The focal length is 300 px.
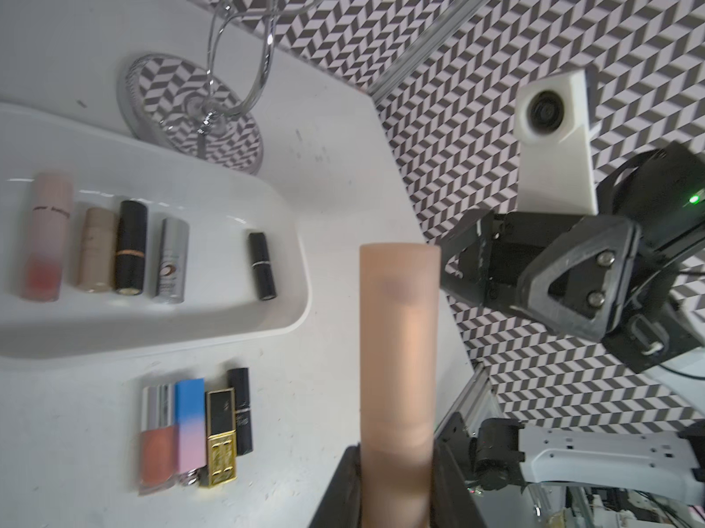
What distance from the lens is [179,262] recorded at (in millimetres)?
318

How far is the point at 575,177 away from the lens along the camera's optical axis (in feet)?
0.57

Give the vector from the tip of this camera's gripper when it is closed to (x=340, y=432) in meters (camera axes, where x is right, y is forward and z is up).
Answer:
(-0.024, 0.297, -0.158)

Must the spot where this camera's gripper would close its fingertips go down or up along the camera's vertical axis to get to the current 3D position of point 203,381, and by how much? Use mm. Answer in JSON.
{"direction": "down", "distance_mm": 48}

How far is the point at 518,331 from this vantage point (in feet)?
2.22

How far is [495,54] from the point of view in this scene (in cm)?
62.8

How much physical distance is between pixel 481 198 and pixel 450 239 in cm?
56.7

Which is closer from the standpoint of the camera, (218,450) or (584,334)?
(584,334)

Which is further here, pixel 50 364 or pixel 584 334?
pixel 50 364

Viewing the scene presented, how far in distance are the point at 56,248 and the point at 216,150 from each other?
0.19 m

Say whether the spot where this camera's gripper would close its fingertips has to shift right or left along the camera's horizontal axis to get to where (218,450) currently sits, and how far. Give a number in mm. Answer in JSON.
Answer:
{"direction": "left", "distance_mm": 130}

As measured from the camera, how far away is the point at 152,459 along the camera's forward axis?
0.792ft

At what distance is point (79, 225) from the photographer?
28.5cm

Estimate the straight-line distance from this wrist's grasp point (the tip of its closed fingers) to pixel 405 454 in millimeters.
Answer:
24

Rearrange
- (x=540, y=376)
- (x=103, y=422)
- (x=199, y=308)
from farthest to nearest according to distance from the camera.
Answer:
(x=540, y=376) > (x=199, y=308) > (x=103, y=422)

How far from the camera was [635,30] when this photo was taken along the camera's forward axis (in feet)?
1.60

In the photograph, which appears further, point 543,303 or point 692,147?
point 692,147

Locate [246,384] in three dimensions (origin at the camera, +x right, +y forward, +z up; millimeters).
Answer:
(-108, 313, -120)

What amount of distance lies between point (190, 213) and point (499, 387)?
0.76 meters

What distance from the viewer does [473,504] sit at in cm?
6.1

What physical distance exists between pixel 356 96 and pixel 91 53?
0.54 metres

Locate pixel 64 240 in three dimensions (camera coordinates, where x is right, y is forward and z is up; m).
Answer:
(-0.229, 0.264, 0.016)

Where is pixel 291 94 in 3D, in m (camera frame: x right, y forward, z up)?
(-0.107, 0.578, 0.289)

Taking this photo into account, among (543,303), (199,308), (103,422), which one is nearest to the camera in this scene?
(543,303)

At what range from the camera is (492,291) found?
207mm

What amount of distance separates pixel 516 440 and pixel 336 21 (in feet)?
2.44

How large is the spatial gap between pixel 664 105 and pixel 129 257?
2.608ft
